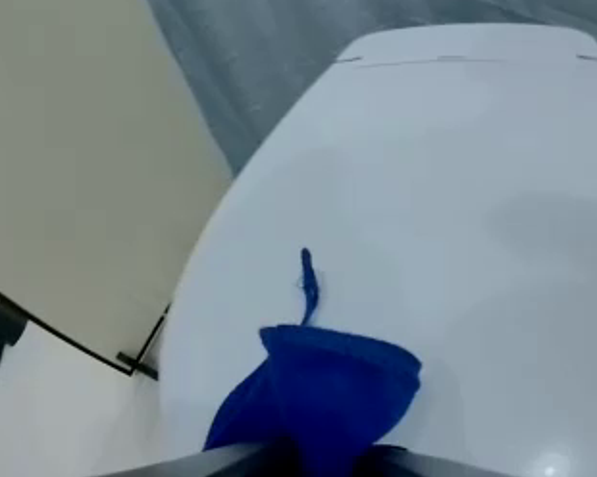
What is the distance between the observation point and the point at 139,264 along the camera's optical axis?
84.2 centimetres

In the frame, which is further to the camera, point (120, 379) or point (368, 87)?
point (120, 379)

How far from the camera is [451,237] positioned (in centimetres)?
15.9

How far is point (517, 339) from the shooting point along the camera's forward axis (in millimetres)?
110

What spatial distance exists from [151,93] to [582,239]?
1058mm

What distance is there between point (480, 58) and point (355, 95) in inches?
6.83

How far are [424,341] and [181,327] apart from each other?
5.98 inches

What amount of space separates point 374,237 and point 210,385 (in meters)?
0.13

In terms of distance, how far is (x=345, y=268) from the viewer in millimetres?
171

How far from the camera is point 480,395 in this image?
0.10 meters

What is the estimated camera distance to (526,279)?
12.5 cm

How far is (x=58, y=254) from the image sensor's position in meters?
0.64

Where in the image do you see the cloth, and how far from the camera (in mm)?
(316, 397), 95 mm

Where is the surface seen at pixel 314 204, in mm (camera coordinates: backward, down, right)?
(-218, -25, 12)

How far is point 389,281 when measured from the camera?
15.5 centimetres

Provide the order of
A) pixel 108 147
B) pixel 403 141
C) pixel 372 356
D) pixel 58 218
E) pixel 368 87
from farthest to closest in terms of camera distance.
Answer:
pixel 108 147
pixel 58 218
pixel 368 87
pixel 403 141
pixel 372 356

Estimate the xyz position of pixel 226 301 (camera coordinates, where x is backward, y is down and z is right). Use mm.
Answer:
(-185, 40, -48)

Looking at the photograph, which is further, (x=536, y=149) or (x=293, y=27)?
(x=293, y=27)

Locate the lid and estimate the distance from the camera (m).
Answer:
(515, 254), 0.137 m
